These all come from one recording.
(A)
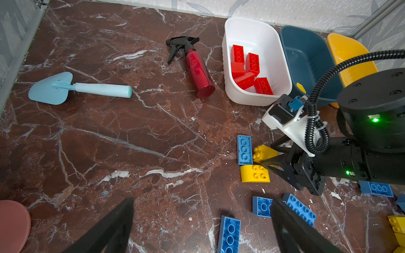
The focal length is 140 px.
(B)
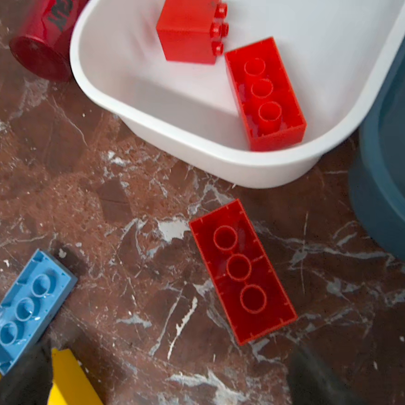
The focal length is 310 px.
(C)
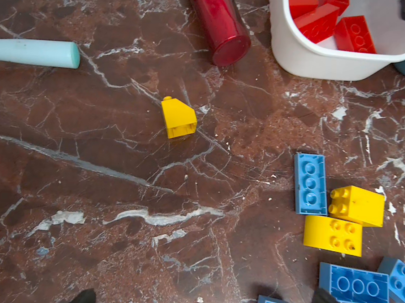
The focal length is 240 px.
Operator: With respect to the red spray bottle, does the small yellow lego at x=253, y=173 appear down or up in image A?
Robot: down
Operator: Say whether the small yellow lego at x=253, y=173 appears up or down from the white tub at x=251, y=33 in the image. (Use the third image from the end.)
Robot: down
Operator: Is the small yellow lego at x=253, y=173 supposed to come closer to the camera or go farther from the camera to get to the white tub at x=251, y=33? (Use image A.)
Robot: farther
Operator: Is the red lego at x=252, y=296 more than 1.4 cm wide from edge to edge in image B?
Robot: Yes
